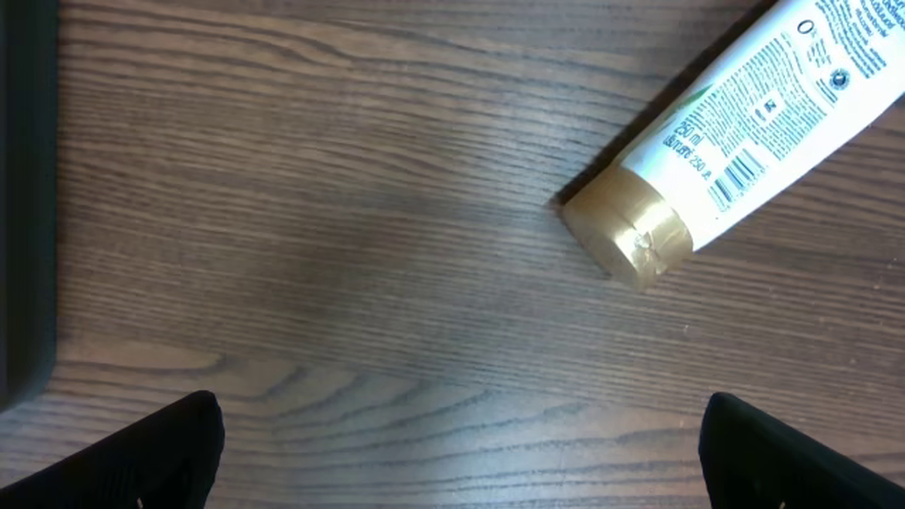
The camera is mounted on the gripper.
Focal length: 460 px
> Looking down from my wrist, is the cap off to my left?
No.
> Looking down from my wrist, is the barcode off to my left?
No.
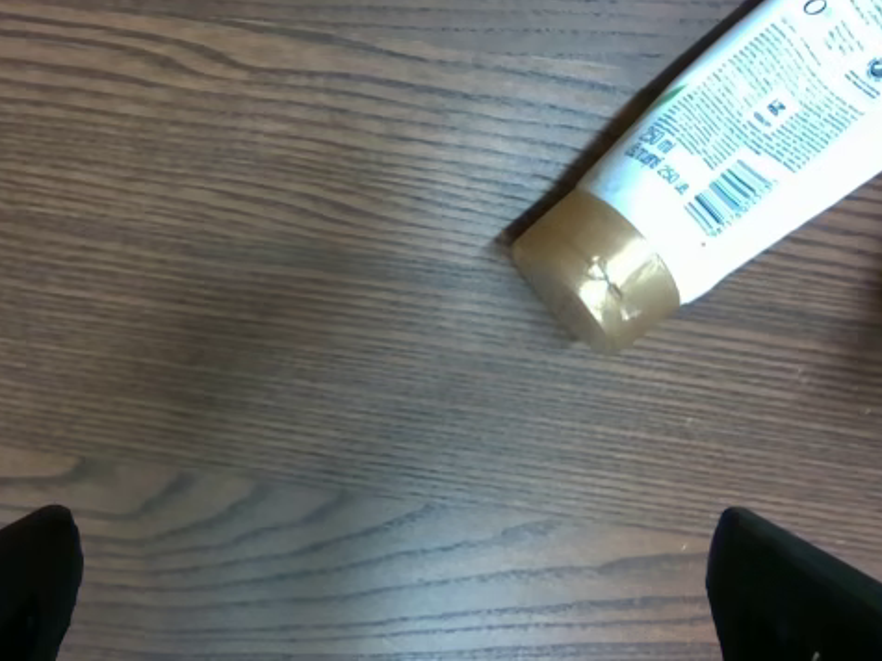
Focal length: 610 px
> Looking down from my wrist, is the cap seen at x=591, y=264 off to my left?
No.
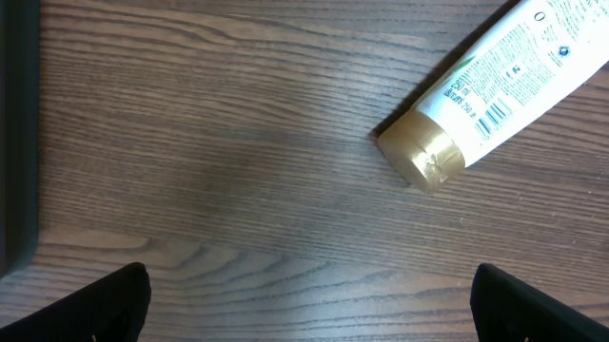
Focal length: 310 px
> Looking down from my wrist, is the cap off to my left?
No.
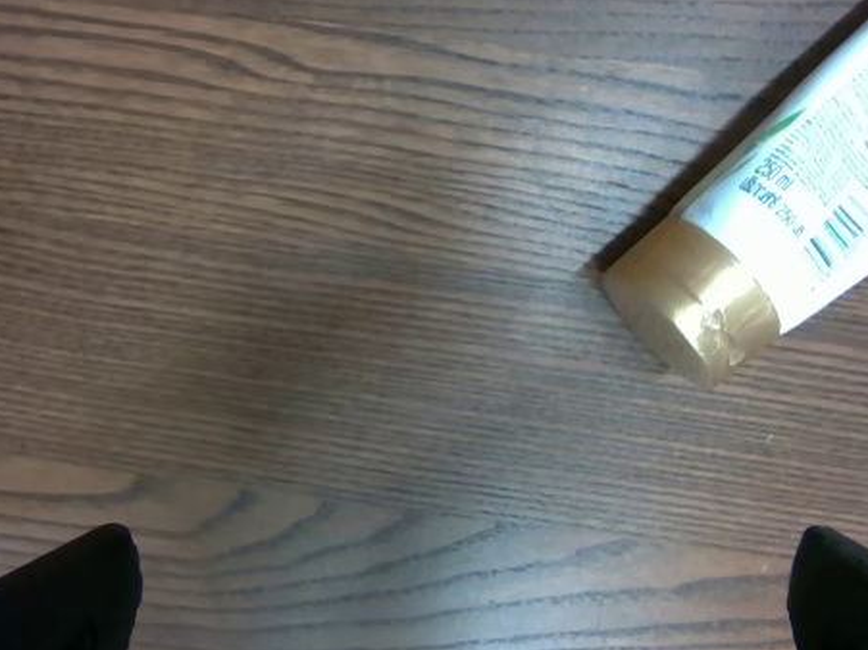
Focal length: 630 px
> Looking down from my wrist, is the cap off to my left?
No.
